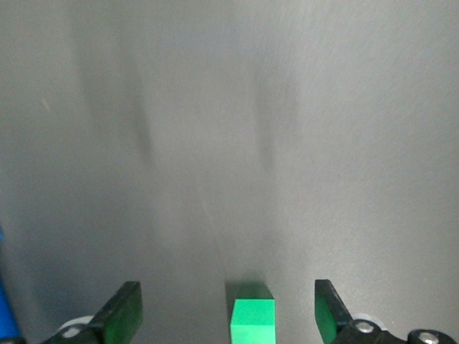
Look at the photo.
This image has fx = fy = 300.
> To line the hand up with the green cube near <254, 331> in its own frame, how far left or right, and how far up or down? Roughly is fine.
The gripper should go 2 centimeters to the right and 5 centimeters down.
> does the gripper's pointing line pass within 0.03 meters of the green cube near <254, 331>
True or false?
false
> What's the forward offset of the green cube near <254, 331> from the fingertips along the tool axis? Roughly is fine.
6 centimeters in the pointing direction.
